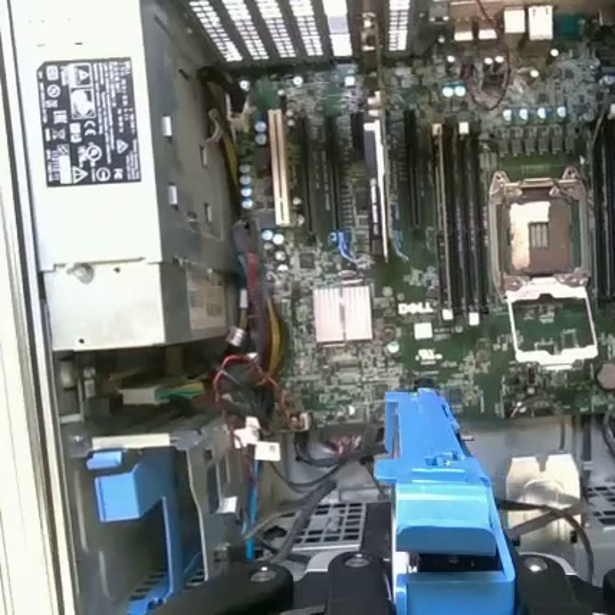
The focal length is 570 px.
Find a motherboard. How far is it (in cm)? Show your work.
Location: (447, 201)
Edges: (438, 37), (457, 413)
Size in the image = sqrt((457 - 438)^2 + (413 - 37)^2) = 376 px
Real size: about 29.2 cm
Depth = focal length * real size / size in the image = 570 * 29.2 / 376 = 44.3 cm
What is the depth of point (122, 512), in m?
0.325
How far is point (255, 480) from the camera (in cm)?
40.2
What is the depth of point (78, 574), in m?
0.331
